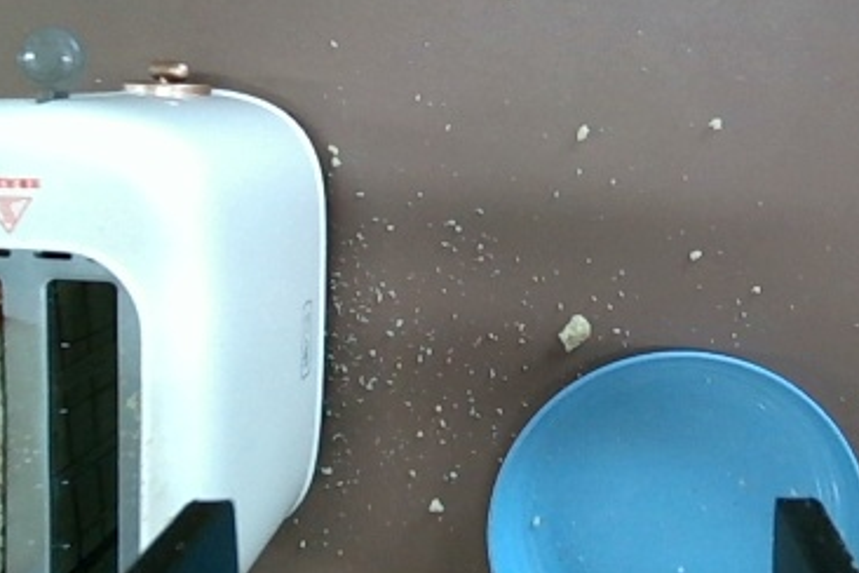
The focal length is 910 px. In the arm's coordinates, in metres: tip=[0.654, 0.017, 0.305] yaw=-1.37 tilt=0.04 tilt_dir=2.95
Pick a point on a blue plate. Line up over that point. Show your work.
Blue plate: pixel (630, 529)
Where the gripper would land: (556, 220)
Offset right in the picture: about 0.036 m
Offset up in the picture: about -0.168 m
Picture right, in the arm's axes = (cos(yaw), sin(yaw)) = (cos(-1.37), sin(-1.37)) = (0.199, -0.980)
Picture up, in the arm's axes = (-sin(yaw), cos(yaw)) = (0.980, 0.199)
Move = offset right * picture right + offset up * picture up = 0.036 * (0.199, -0.980) + (-0.168) * (0.980, 0.199) = (-0.157, -0.069) m
Target = tip + move = (0.654, 0.017) + (-0.157, -0.069) = (0.497, -0.052) m
Length of the move = sqrt((-0.157)^2 + (-0.069)^2) = 0.171 m
Lined up already (within 0.02 m)? 0.171 >= 0.02, so no
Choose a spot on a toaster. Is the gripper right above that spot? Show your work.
Toaster: pixel (144, 221)
Where the gripper would land: (556, 220)
Offset right in the picture: about -0.137 m
Offset up in the picture: about 0.030 m
Picture right, in the arm's axes = (cos(yaw), sin(yaw)) = (cos(-1.37), sin(-1.37)) = (0.199, -0.980)
Picture up, in the arm's axes = (-sin(yaw), cos(yaw)) = (0.980, 0.199)
Move = offset right * picture right + offset up * picture up = -0.137 * (0.199, -0.980) + 0.030 * (0.980, 0.199) = (0.002, 0.140) m
Target = tip + move = (0.654, 0.017) + (0.002, 0.140) = (0.656, 0.157) m
Length of the move = sqrt(0.002^2 + 0.140^2) = 0.140 m
Lined up (within 0.02 m)? 0.140 >= 0.02, so no
